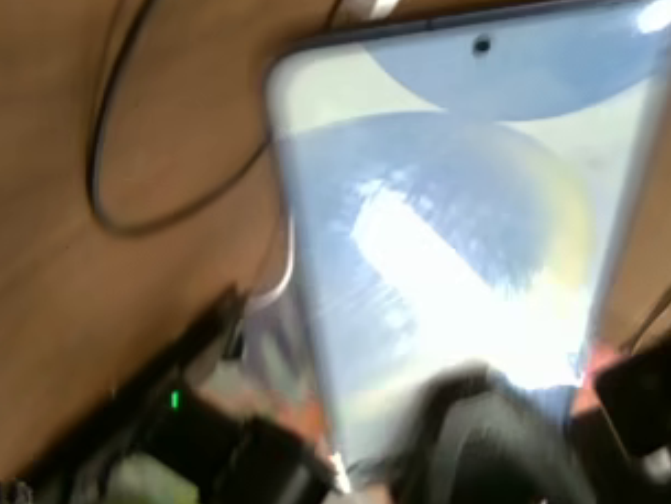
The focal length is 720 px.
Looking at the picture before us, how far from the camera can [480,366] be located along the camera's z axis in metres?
0.185

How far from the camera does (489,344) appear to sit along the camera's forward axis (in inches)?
7.06

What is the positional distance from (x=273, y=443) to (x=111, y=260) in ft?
0.610

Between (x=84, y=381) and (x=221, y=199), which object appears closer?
(x=84, y=381)

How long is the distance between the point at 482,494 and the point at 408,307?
7.9 cm

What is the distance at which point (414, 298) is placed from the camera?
162mm

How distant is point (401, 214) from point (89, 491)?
1.436 ft

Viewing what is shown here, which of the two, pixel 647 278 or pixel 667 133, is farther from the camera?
pixel 647 278

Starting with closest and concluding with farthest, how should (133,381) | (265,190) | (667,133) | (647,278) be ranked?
(133,381)
(265,190)
(667,133)
(647,278)

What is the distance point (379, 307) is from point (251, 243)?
0.506 m

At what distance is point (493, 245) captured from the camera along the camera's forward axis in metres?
0.155

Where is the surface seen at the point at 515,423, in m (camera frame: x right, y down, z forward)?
(0.051, 0.048, 0.196)

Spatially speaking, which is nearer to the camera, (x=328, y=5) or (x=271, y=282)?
(x=328, y=5)

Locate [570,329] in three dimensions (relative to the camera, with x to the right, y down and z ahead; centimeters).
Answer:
(6.1, 2.0, 18.1)

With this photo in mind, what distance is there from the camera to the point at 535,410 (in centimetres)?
19.8

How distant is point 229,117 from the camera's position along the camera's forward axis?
0.456 meters

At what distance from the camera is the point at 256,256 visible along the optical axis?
692mm

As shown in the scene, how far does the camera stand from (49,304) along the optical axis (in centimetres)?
38.0

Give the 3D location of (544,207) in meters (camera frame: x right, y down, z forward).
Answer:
(0.045, -0.009, 0.150)

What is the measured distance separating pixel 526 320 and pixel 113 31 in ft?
0.703

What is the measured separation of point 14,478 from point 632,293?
808 millimetres

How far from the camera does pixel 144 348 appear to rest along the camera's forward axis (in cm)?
55.0

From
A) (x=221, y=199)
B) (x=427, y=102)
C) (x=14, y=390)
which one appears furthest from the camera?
(x=221, y=199)
